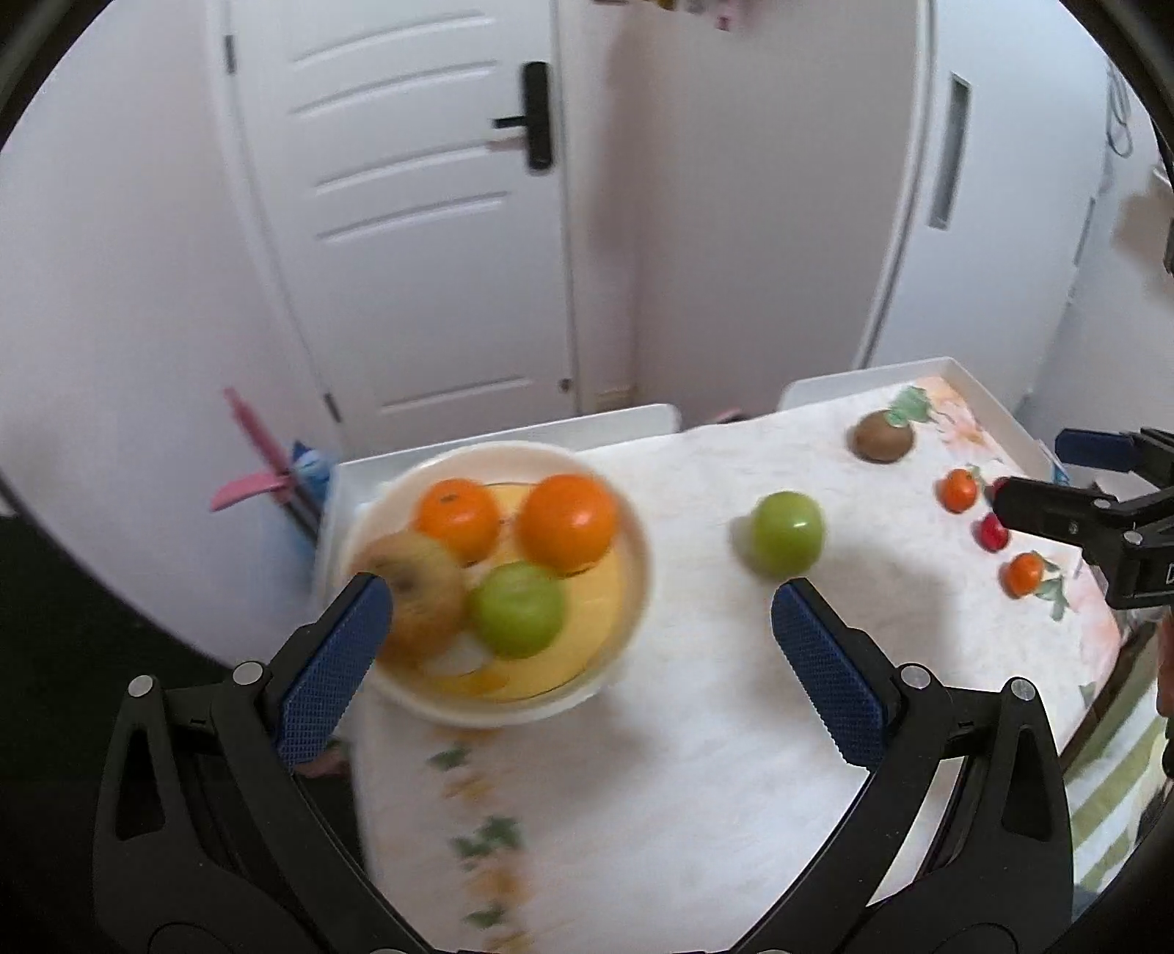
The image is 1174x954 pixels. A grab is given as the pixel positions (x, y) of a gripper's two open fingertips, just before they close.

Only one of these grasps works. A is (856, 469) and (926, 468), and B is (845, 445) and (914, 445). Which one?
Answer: B

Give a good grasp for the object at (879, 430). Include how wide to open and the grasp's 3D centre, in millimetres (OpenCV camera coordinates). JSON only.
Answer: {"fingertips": [[857, 415], [908, 475]], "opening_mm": 80, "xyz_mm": [269, -5, 344]}

